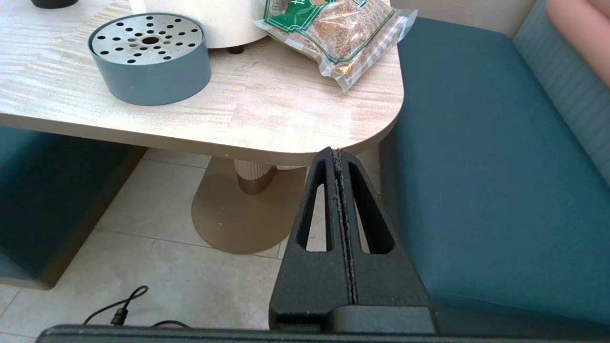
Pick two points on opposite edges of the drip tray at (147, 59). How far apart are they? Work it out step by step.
Actual size ≈ 11.1 cm
Edges: (98, 68), (207, 49)
Size in pixels = √((207 - 98)² + (68 - 49)²) = 111 px
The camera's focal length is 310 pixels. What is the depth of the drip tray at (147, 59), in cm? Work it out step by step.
Depth = focal length × actual size / size in pixels = 310 × 11.1 / 111 = 31.0 cm
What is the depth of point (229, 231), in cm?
99.3
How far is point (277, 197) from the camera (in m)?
1.079
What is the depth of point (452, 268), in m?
0.552
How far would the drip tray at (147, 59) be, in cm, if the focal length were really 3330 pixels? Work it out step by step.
Depth = focal length × actual size / size in pixels = 3330 × 11.1 / 111 = 333.0 cm
